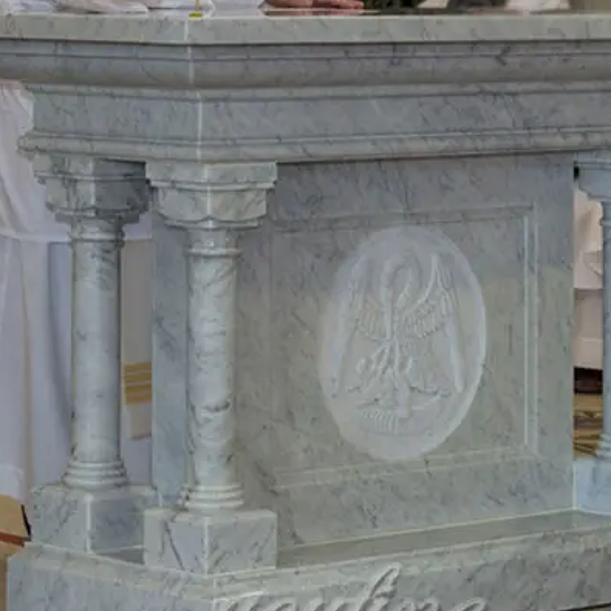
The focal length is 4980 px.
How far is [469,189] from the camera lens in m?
9.80

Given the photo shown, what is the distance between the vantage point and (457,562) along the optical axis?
9.43 metres

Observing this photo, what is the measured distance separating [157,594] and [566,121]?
1.36 metres

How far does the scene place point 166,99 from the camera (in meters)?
8.78

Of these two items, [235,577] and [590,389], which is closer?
[235,577]

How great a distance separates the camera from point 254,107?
8.76m

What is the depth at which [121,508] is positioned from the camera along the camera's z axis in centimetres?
942

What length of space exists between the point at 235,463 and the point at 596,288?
6985mm

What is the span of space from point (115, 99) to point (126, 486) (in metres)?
0.85

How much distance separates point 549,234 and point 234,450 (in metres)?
1.30

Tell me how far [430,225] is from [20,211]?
39.9 inches

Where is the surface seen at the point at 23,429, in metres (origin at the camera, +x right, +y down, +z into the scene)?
(-0.58, 0.26, 10.35)

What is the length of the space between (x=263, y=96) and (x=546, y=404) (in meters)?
1.61

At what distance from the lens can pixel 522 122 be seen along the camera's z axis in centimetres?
953

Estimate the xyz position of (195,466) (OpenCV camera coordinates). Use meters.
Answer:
(-0.20, 0.29, 8.92)

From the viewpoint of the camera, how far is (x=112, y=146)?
902 centimetres

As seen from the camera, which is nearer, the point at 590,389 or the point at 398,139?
the point at 398,139

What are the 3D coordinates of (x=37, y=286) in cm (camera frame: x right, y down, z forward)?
(-55, -4, 1018)

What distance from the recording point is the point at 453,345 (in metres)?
9.78

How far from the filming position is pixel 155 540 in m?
9.04
